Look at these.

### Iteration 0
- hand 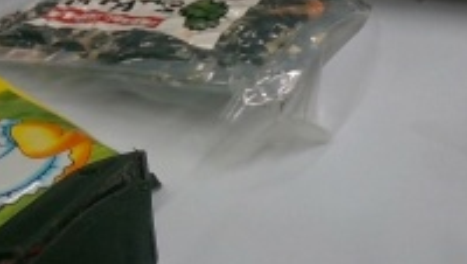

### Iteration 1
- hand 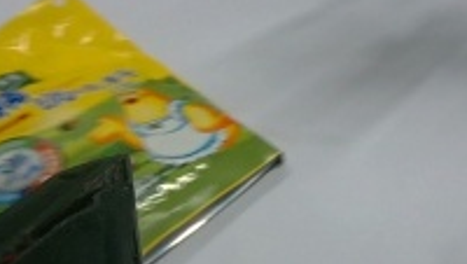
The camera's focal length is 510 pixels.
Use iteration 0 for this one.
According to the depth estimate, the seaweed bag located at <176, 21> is 11.5 inches from the camera.
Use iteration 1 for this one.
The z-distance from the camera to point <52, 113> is 11.3 inches.
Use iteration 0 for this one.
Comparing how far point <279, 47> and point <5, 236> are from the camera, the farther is point <279, 47>.
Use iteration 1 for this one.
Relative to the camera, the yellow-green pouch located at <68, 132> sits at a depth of 10.8 inches.
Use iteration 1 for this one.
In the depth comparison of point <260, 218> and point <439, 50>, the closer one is point <260, 218>.
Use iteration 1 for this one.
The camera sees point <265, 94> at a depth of 13.3 inches.
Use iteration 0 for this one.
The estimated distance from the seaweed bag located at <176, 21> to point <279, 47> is 2.5 inches.
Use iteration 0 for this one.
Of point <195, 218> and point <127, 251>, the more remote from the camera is point <195, 218>.
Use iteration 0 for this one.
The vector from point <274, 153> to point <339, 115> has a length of 1.8 inches.
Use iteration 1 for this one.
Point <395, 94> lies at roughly 13.3 inches from the camera.
